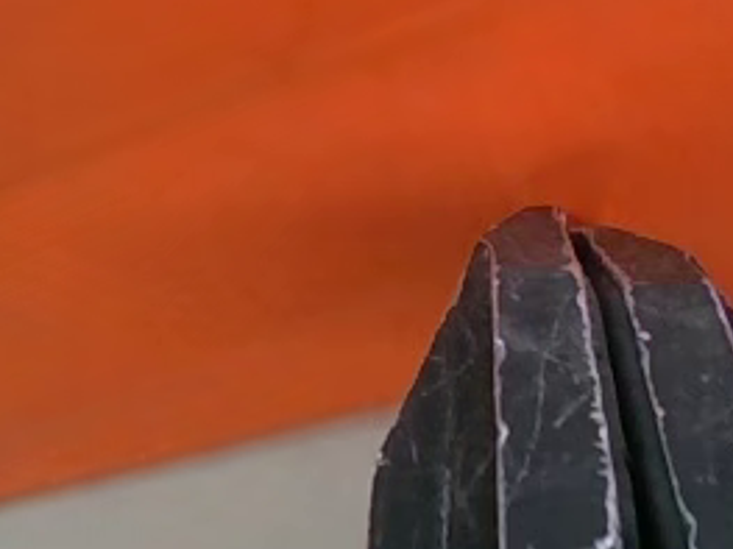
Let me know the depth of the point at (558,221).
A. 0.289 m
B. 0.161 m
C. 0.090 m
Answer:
C.
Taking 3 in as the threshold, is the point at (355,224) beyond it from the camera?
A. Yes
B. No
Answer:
A.
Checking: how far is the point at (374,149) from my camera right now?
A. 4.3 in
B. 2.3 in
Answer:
A.
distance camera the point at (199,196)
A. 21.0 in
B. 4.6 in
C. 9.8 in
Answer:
B.
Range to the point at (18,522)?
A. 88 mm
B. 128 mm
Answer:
B.
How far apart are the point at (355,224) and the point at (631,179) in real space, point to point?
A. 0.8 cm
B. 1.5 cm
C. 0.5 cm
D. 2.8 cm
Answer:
D.
